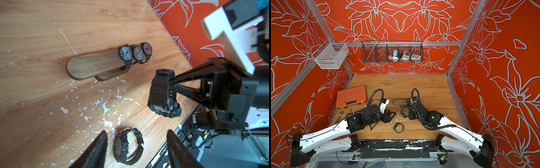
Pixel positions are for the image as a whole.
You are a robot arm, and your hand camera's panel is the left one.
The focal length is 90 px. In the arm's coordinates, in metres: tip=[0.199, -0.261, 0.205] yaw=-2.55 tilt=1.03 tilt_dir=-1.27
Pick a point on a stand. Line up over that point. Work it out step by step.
Stand: pixel (95, 64)
Spot straight below the gripper: (105, 135)
Error right in the picture: about -0.055 m
Error up in the picture: about 0.138 m
Picture right, in the arm's axes = (cos(yaw), sin(yaw)) = (cos(-2.55), sin(-2.55)) = (-0.830, -0.558)
Picture up, in the arm's axes = (-sin(yaw), cos(yaw)) = (0.558, -0.830)
Move = error right * picture right + error up * picture up = -0.055 * (-0.830, -0.558) + 0.138 * (0.558, -0.830) = (0.123, -0.084) m
New position = tip + move = (0.199, -0.261) + (0.123, -0.084) = (0.322, -0.345) m
Length of the move = sqrt(0.123^2 + (-0.084)^2) = 0.149 m
Lined up before moving (within 0.02 m)? 0.149 >= 0.02, so no
